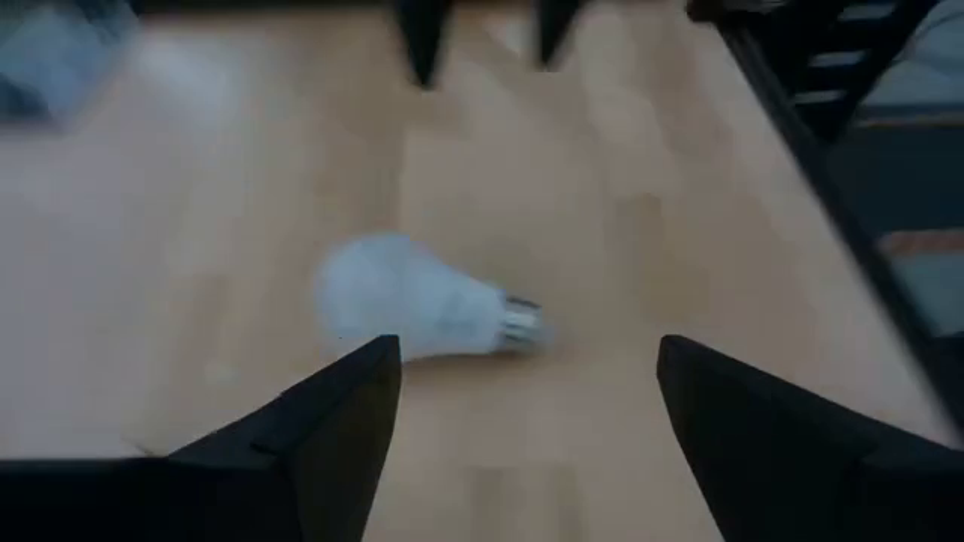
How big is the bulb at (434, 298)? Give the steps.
True span: about 9.1 cm
Opposite edges: (315, 298), (518, 298)
Span in pixels = 518 - 315 = 203 px
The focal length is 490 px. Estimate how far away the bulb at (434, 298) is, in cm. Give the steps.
Distance = focal length * true span / span in pixels = 490 * 9.1 / 203 = 22.0 cm
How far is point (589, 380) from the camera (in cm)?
22.6
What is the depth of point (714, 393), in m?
0.09
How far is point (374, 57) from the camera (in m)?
0.40
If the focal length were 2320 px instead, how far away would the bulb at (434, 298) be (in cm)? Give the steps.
Distance = focal length * true span / span in pixels = 2320 * 9.1 / 203 = 104.0 cm
